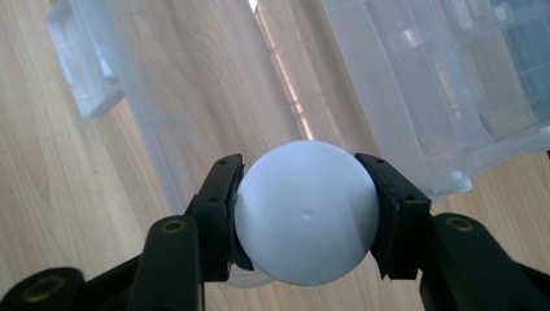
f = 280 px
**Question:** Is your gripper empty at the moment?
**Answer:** No, it's holding something.

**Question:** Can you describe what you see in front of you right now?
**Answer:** My black gripper fingers are closed around a smooth, round, whitish object. Behind it, clear plastic containers rest on a light wood-grain surface.

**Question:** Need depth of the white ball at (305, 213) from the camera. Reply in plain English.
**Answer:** 7.9 cm or so.

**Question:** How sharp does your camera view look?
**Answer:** Slightly soft and a bit grainy

